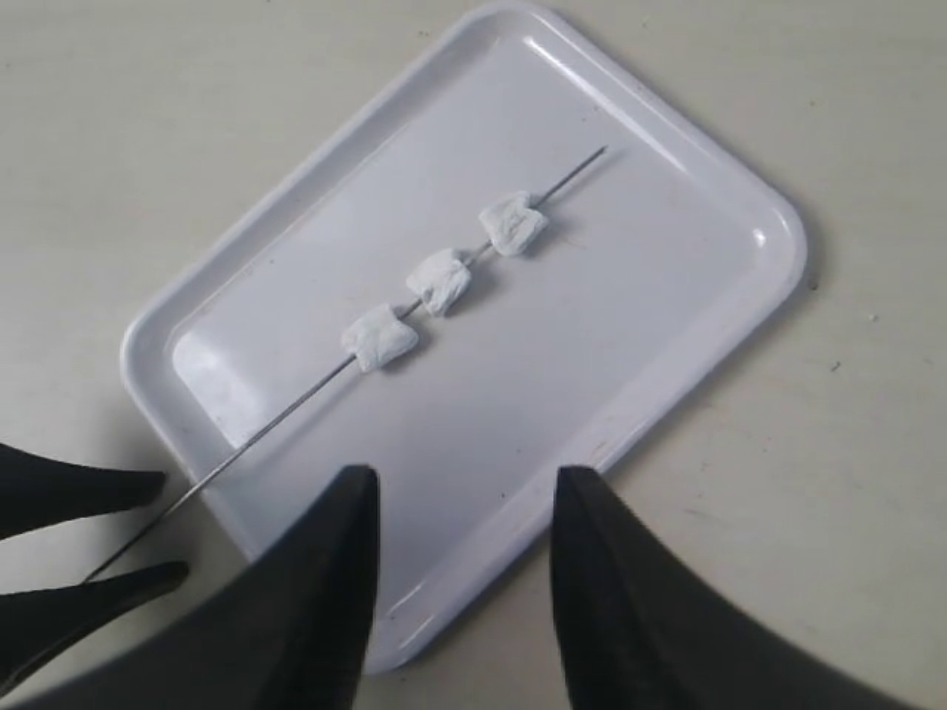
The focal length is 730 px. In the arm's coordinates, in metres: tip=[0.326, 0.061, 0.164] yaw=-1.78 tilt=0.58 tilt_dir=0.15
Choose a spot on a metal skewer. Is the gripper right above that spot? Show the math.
Metal skewer: pixel (478, 252)
Where the gripper would land: (561, 484)
Error right in the image ~ -0.036 m
Error up in the image ~ 0.100 m
Image right, in the arm's axes = (cos(yaw), sin(yaw)) = (cos(-1.78), sin(-1.78)) = (-0.208, -0.978)
Image up, in the arm's axes = (-sin(yaw), cos(yaw)) = (0.978, -0.208)
Move = error right * image right + error up * image up = -0.036 * (-0.208, -0.978) + 0.100 * (0.978, -0.208) = (0.105, 0.014) m
New position = tip + move = (0.326, 0.061) + (0.105, 0.014) = (0.431, 0.075) m
Length of the move = sqrt(0.105**2 + 0.014**2) = 0.106 m
Lined up (within 0.02 m)? 0.106 >= 0.02, so no
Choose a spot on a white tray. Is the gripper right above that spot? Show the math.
White tray: pixel (669, 250)
Where the gripper would land: (561, 484)
Error right in the image ~ 0.047 m
Error up in the image ~ 0.097 m
Image right, in the arm's axes = (cos(yaw), sin(yaw)) = (cos(-1.78), sin(-1.78)) = (-0.208, -0.978)
Image up, in the arm's axes = (-sin(yaw), cos(yaw)) = (0.978, -0.208)
Move = error right * image right + error up * image up = 0.047 * (-0.208, -0.978) + 0.097 * (0.978, -0.208) = (0.085, -0.066) m
New position = tip + move = (0.326, 0.061) + (0.085, -0.066) = (0.411, -0.005) m
Length of the move = sqrt(0.085**2 + (-0.066)**2) = 0.108 m
Lined up (within 0.02 m)? 0.108 >= 0.02, so no
